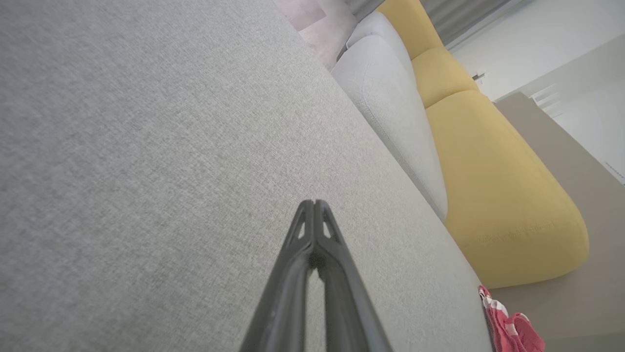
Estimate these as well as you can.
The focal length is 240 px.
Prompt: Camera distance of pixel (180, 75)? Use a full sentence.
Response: Seen from the camera, pixel (180, 75) lies at a depth of 16.0 centimeters.

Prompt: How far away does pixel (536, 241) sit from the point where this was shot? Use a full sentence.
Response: Relative to the camera, pixel (536, 241) sits at a depth of 68.1 centimeters.

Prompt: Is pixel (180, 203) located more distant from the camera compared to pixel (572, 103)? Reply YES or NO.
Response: NO.

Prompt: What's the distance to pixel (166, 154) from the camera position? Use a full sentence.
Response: The distance from the camera to pixel (166, 154) comes out to 13.5 centimeters.

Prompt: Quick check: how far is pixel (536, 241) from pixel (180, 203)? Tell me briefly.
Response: The distance of pixel (536, 241) from pixel (180, 203) is about 93.4 centimeters.

